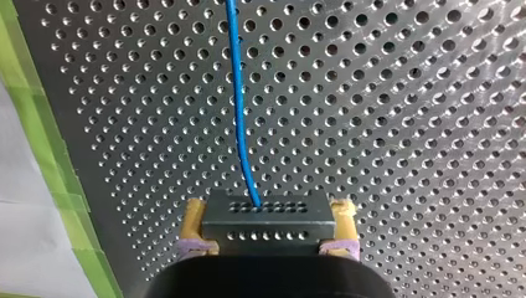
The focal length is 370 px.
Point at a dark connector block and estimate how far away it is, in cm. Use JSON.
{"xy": [267, 215], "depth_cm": 11.6}
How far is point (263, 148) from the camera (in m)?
0.337
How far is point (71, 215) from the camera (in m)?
0.437
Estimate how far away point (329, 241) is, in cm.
11.4
